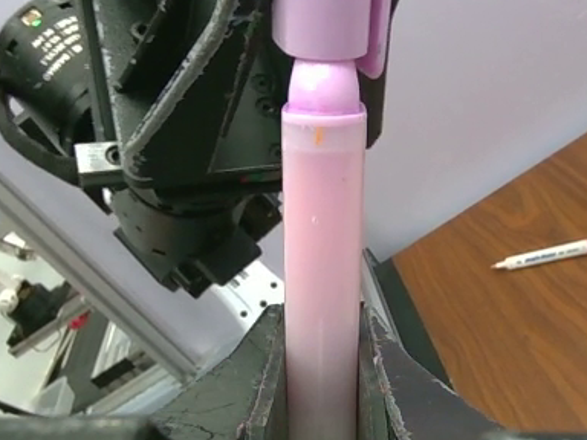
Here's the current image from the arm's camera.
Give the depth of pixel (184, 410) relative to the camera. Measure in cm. 8.5 centimetres
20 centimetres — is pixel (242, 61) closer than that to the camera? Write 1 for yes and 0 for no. 1
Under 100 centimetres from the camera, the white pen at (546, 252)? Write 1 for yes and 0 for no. 1
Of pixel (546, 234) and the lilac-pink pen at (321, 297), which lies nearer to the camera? The lilac-pink pen at (321, 297)
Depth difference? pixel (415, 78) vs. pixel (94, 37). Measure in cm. 53.9 centimetres
